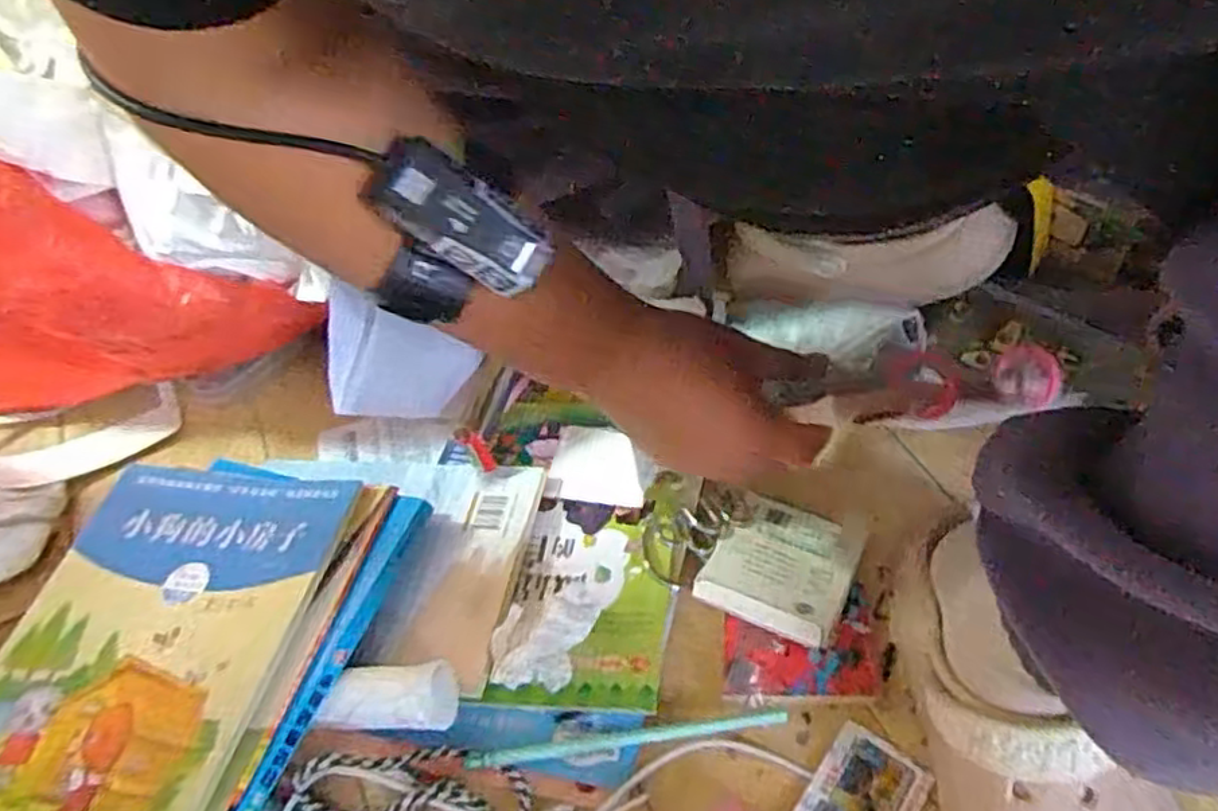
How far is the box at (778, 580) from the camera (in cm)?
51.1
